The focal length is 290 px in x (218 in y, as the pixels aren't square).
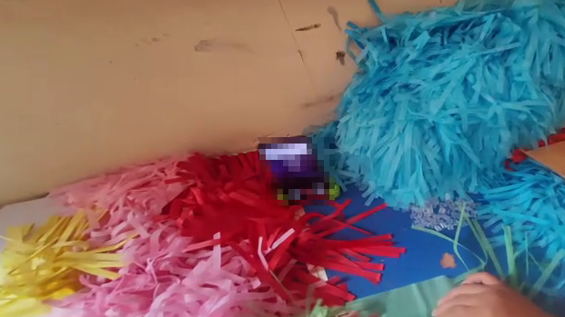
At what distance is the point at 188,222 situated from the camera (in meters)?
0.54

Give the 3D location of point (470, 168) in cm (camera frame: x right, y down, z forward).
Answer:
(31.2, 2.7, 42.8)

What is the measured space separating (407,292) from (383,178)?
0.734 feet

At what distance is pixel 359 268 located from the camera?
42.3 centimetres

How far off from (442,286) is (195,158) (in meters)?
0.52

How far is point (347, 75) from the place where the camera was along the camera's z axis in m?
0.55

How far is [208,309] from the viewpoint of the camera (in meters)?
0.39

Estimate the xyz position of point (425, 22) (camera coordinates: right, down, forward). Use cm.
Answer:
(19.9, -27.2, 37.2)

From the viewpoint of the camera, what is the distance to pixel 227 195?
1.708 feet

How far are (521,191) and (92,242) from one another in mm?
675

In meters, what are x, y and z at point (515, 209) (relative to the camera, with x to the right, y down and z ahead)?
(0.360, 0.117, 0.374)

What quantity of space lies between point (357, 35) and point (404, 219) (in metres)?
0.42

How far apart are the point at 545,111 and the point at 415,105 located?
0.674 ft

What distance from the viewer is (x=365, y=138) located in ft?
1.59

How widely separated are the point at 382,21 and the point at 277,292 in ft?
1.83

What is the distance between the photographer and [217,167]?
0.64m

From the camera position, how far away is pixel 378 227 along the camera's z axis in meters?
0.46

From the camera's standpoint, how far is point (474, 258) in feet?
1.16
